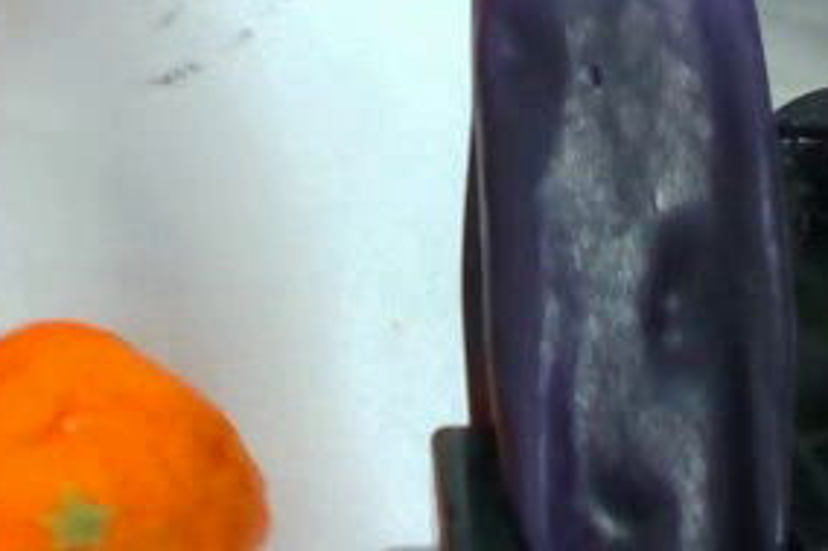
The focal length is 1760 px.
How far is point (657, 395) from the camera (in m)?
0.163
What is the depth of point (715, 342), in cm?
16.4
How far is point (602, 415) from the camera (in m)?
0.164
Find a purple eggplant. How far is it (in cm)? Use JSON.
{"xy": [628, 164], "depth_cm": 16.8}
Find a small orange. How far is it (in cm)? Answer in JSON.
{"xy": [71, 494], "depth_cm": 25.4}
